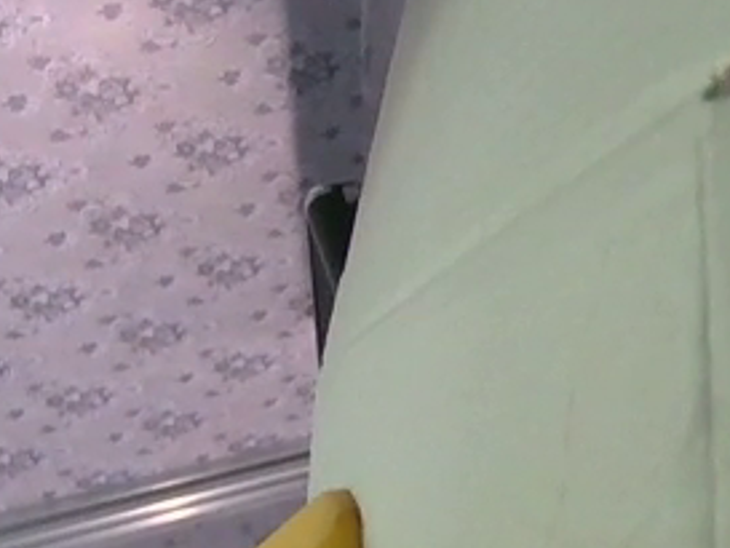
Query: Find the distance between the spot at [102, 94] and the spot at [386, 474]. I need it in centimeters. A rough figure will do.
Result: 61 cm
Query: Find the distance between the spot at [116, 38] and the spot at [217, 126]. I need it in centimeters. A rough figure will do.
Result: 9 cm
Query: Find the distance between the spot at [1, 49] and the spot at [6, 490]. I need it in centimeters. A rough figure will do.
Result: 44 cm
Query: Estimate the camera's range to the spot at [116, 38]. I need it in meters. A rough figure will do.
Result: 0.68 m
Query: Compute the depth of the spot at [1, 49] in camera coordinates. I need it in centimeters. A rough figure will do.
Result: 66 cm
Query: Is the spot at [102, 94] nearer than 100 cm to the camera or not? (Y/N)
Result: Y
